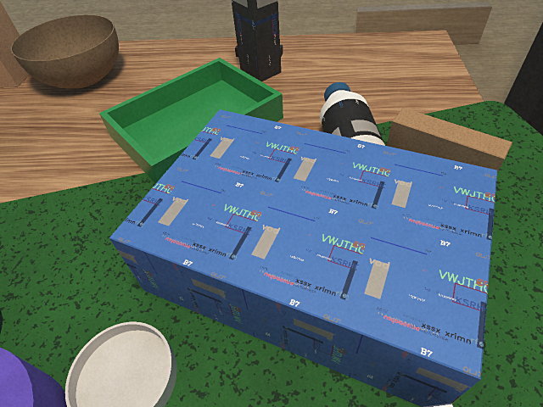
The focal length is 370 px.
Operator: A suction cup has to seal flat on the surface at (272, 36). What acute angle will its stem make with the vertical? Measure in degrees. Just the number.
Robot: 90
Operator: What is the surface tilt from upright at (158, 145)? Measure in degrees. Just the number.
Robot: 90
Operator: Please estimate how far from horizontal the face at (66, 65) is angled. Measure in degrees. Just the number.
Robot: 87
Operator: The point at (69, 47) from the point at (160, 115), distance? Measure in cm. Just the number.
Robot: 23
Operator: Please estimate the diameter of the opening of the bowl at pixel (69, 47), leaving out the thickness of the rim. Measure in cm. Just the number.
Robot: 13
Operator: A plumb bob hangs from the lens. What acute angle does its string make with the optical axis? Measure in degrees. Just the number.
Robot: 41
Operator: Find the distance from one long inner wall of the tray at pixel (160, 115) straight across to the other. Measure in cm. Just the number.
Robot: 11
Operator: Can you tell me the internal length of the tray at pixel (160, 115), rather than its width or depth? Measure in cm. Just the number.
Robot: 15
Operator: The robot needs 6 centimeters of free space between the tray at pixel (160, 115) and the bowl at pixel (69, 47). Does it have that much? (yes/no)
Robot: yes
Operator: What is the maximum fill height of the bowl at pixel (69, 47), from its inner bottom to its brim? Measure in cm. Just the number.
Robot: 5
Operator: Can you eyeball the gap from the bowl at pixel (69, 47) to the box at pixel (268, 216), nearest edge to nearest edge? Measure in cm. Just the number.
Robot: 24
